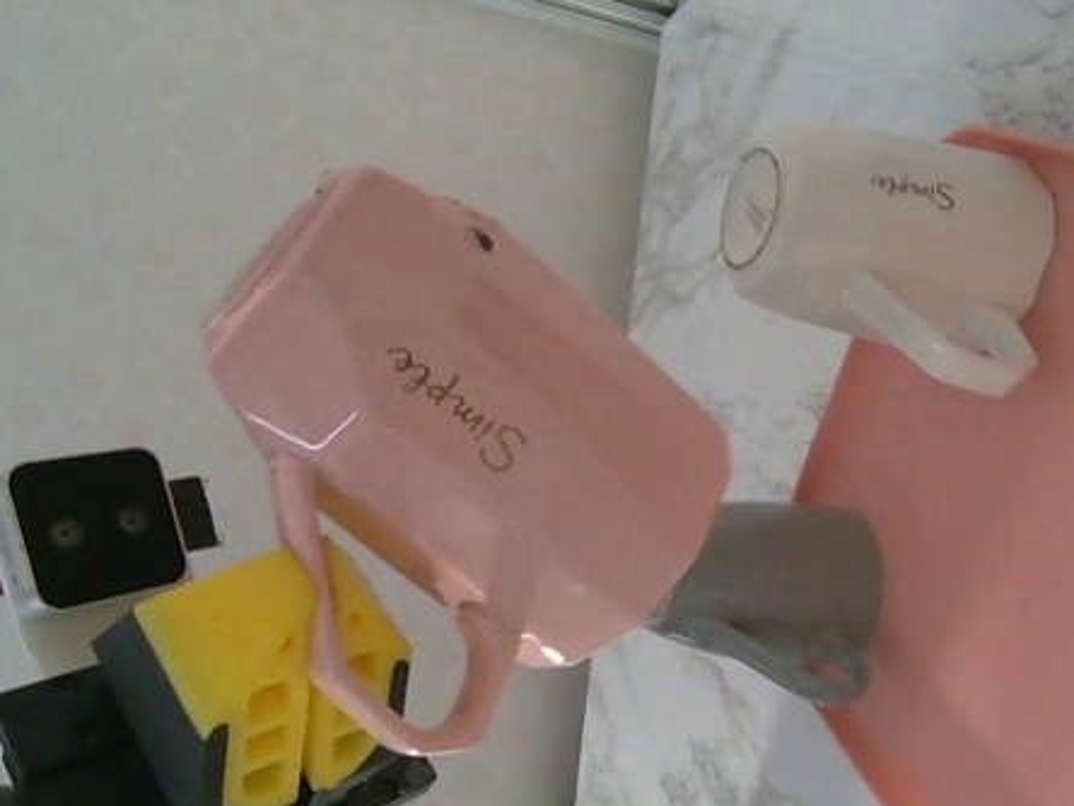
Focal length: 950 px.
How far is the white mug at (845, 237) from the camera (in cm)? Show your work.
Physical span ≈ 12.5 cm
Edge pixels: (724, 207), (1035, 285)
Apparent span = √((1035 - 724)² + (285 - 207)²) = 321 px
Depth = focal length · physical span / apparent span = 950 · 12.5 / 321 = 37.0 cm
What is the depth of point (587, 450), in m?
0.210
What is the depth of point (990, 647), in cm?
37.8
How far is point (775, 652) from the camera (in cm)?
42.0
